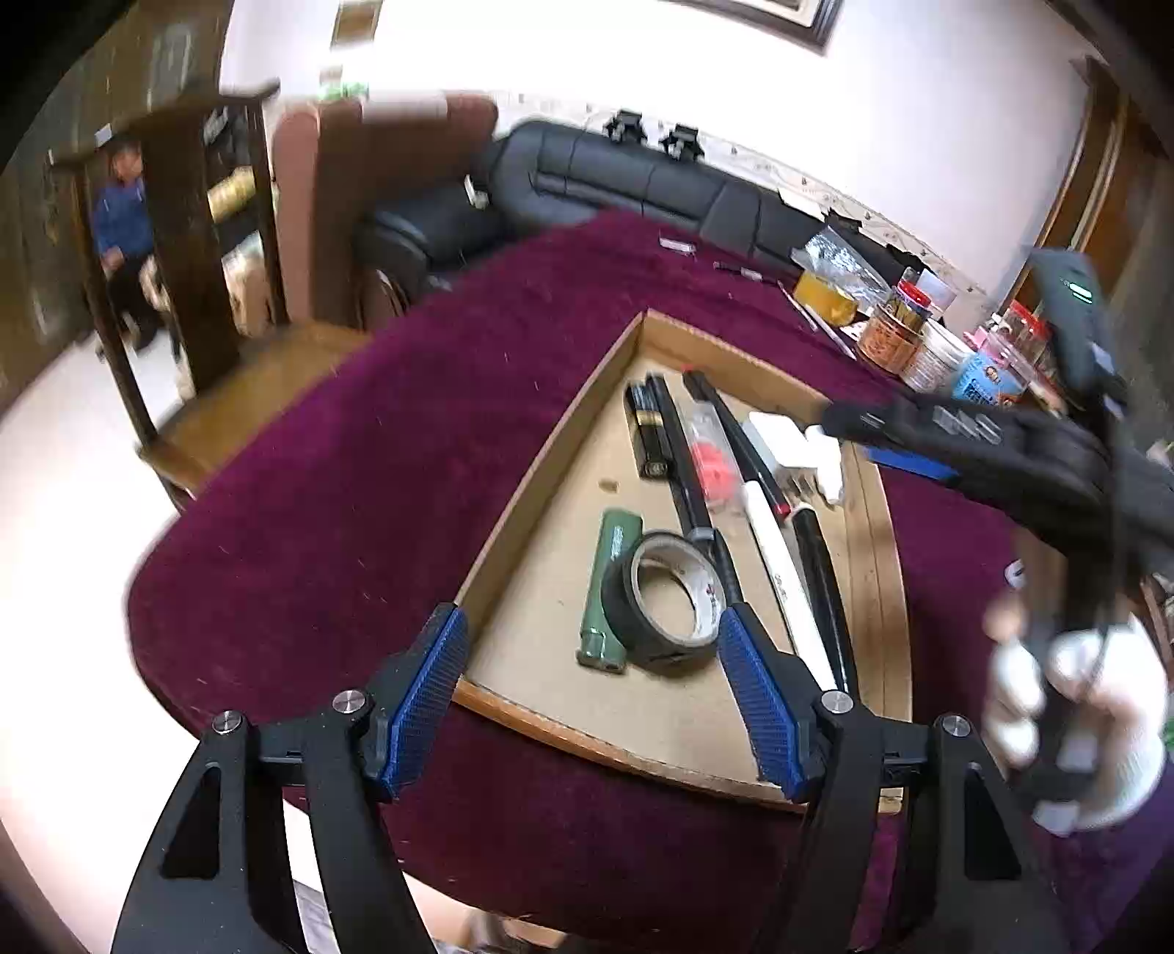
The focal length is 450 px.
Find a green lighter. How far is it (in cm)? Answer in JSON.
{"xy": [601, 650], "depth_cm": 17.3}
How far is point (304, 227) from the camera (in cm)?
87.0
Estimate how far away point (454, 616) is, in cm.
10.5
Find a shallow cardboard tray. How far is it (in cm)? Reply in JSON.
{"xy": [679, 730], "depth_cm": 16.7}
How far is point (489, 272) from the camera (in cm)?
38.1
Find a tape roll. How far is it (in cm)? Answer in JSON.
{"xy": [646, 641], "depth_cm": 16.9}
